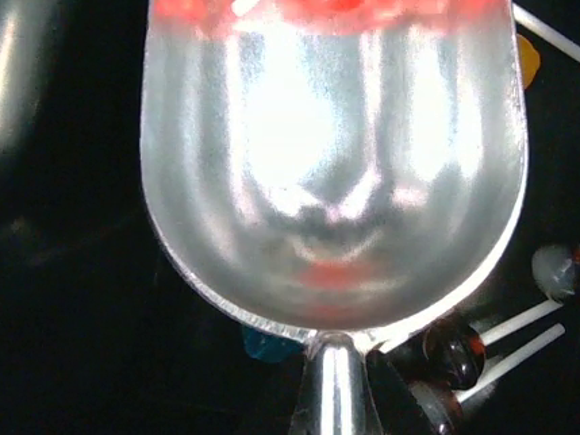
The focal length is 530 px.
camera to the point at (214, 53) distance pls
Approx. 9.2 centimetres
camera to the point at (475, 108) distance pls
Approx. 8.5 centimetres
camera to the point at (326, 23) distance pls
Approx. 9.3 centimetres
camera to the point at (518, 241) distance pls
Approx. 11.5 centimetres
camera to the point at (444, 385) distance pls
Approx. 11.3 centimetres
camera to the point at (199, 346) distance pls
Approx. 12.3 centimetres
